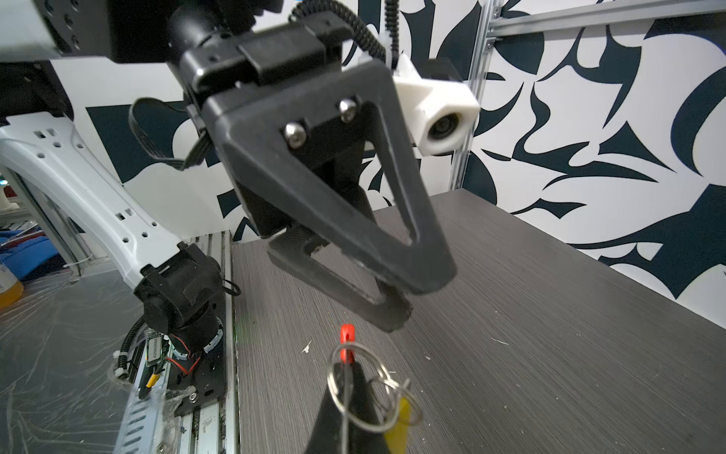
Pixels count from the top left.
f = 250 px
The image puts pixel (90, 421) at a depth of 30.7 cm.
The image puts pixel (596, 29) at a depth of 48.8 cm.
The image puts pixel (137, 338) at a depth of 39.3 cm.
The image puts pixel (565, 314) at a depth of 42.2 cm.
The image puts pixel (377, 145) at a depth of 9.6 cm.
